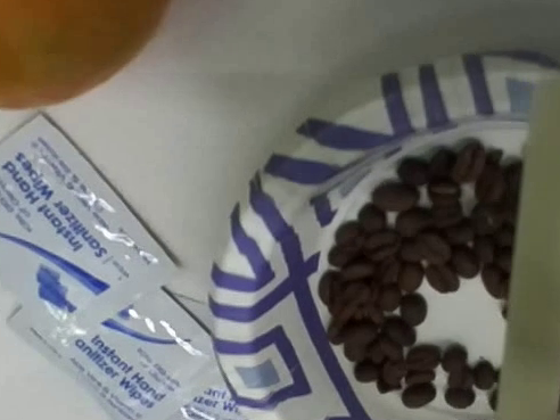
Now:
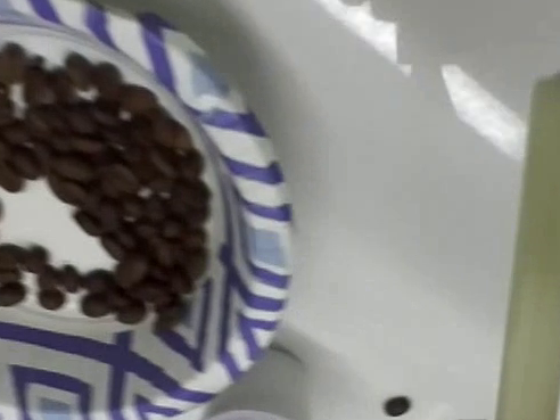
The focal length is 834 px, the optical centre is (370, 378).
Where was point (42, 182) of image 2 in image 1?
[477, 279]
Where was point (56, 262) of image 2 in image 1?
[472, 359]
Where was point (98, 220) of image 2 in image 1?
hidden
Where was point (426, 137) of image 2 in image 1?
out of view
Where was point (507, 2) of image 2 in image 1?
out of view
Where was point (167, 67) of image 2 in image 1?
out of view
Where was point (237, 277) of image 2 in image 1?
out of view
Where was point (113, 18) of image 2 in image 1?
out of view
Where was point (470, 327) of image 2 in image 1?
out of view
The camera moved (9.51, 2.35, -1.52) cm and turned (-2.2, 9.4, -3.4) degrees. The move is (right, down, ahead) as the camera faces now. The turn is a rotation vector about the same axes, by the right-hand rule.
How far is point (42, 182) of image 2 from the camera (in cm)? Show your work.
Same point in image 1: (477, 279)
Lens distortion: small
With the camera's turn undone = (477, 279) rotated by (2.2, -9.4, 3.4) degrees = (346, 250)
Parallax in x = 346 − 42 = 304 px
Pixels from centre = 346 − 370 = -24 px
Depth = (focal length × move right − pixels from centre × move ahead) ÷ parallax = (834 × 9.51 − (-24) × (-1.52)) ÷ 304 = (7931.34 − 36.48) ÷ 304 = 7894.86 ÷ 304 = 26.0 cm
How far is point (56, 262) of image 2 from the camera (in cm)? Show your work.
Same point in image 1: (472, 359)
Lens distortion: small
With the camera's turn undone = (472, 359) rotated by (2.2, -9.4, 3.4) degrees = (337, 329)
Parallax in x = 337 − 56 = 281 px
Pixels from centre = 337 − 370 = -33 px
Depth = (focal length × move right − pixels from centre × move ahead) ÷ parallax = (834 × 9.51 − (-33) × (-1.52)) ÷ 281 = (7931.34 − 50.16) ÷ 281 = 7881.18 ÷ 281 = 28.0 cm
